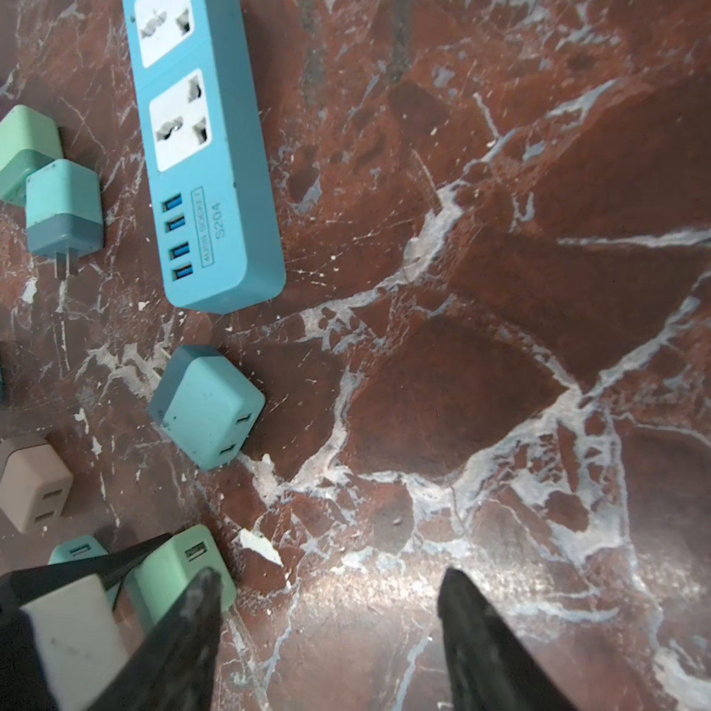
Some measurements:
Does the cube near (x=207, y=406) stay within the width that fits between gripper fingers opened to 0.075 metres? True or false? True.
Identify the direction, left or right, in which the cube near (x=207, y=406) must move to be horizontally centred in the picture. Right.
